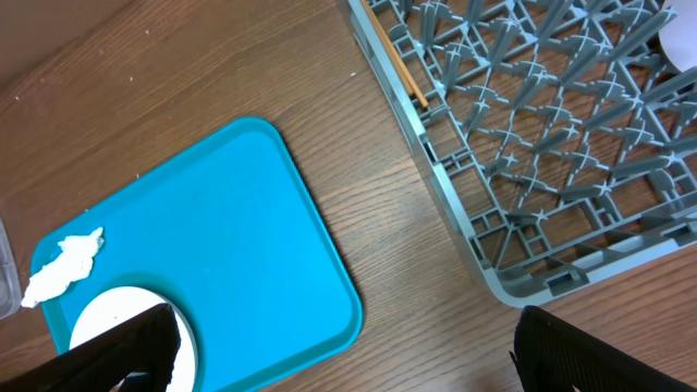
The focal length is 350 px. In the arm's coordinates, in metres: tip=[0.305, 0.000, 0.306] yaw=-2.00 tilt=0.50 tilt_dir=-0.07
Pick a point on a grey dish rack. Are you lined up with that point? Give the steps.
Grey dish rack: pixel (579, 208)
Spot straight below the gripper: (398, 236)
Offset right in the picture ≈ 0.185 m
Offset up in the picture ≈ 0.032 m
Picture right, in the arm's axes = (cos(yaw), sin(yaw)) = (cos(-2.00), sin(-2.00)) = (-0.416, -0.909)
Picture up, in the arm's axes = (-sin(yaw), cos(yaw)) = (0.909, -0.416)
Move = offset right × picture right + offset up × picture up = 0.185 × (-0.416, -0.909) + 0.032 × (0.909, -0.416) = (-0.048, -0.181) m
Target = tip + move = (0.305, 0.000) + (-0.048, -0.181) = (0.257, -0.181) m
Length of the move = √((-0.048)² + (-0.181)²) = 0.187 m
Lined up (within 0.02 m)? 0.187 ≥ 0.02, so no
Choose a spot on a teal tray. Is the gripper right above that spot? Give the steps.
Teal tray: pixel (219, 241)
Spot straight below the gripper: (398, 236)
Offset right in the picture ≈ -0.227 m
Offset up in the picture ≈ -0.011 m
Picture right, in the arm's axes = (cos(yaw), sin(yaw)) = (cos(-2.00), sin(-2.00)) = (-0.416, -0.909)
Picture up, in the arm's axes = (-sin(yaw), cos(yaw)) = (0.909, -0.416)
Move = offset right × picture right + offset up × picture up = -0.227 × (-0.416, -0.909) + (-0.011) × (0.909, -0.416) = (0.084, 0.211) m
Target = tip + move = (0.305, 0.000) + (0.084, 0.211) = (0.389, 0.211) m
Length of the move = √(0.084² + 0.211²) = 0.227 m
Lined up (within 0.02 m)? 0.227 ≥ 0.02, so no
